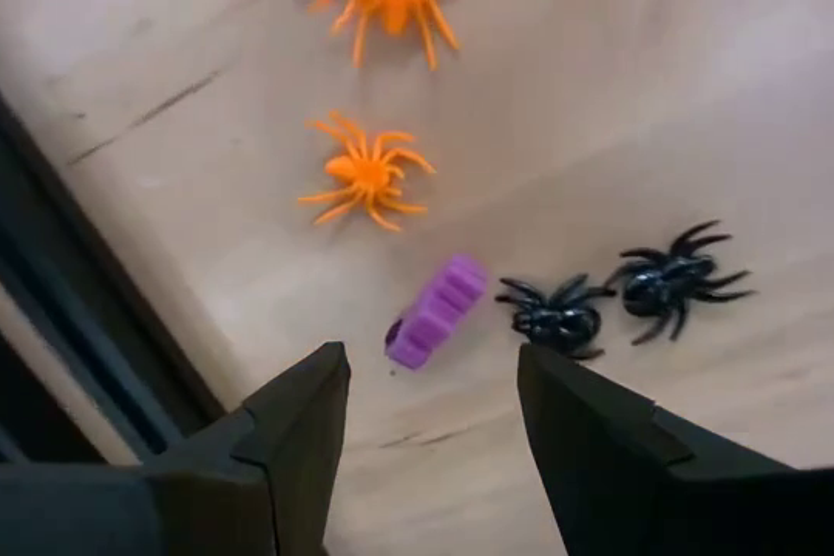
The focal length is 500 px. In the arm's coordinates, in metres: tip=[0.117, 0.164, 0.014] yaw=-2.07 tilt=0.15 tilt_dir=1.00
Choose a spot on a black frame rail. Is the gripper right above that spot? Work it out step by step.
Black frame rail: pixel (36, 309)
Spot straight below the gripper: (445, 330)
Offset right in the image ≈ -0.106 m
Offset up in the image ≈ 0.005 m
Image right, in the arm's axes = (cos(yaw), sin(yaw)) = (cos(-2.07), sin(-2.07)) = (-0.479, -0.878)
Image up, in the arm's axes = (-sin(yaw), cos(yaw)) = (0.878, -0.479)
Move = offset right * image right + offset up * image up = -0.106 * (-0.479, -0.878) + 0.005 * (0.878, -0.479) = (0.055, 0.091) m
Goal = tip + move = (0.117, 0.164) + (0.055, 0.091) = (0.172, 0.255) m
Length of the move = sqrt(0.055^2 + 0.091^2) = 0.106 m
Lined up (within 0.02 m)? 0.106 >= 0.02, so no
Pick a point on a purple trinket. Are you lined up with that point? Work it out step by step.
Purple trinket: pixel (436, 309)
Spot straight below the gripper: (445, 330)
Offset right in the image ≈ -0.002 m
Offset up in the image ≈ 0.006 m
Image right, in the arm's axes = (cos(yaw), sin(yaw)) = (cos(-2.07), sin(-2.07)) = (-0.479, -0.878)
Image up, in the arm's axes = (-sin(yaw), cos(yaw)) = (0.878, -0.479)
Move = offset right * image right + offset up * image up = -0.002 * (-0.479, -0.878) + 0.006 * (0.878, -0.479) = (0.006, -0.001) m
Goal = tip + move = (0.117, 0.164) + (0.006, -0.001) = (0.123, 0.163) m
Length of the move = sqrt(0.006^2 + (-0.001)^2) = 0.006 m
Lined up (within 0.02 m)? 0.006 < 0.02, so yes
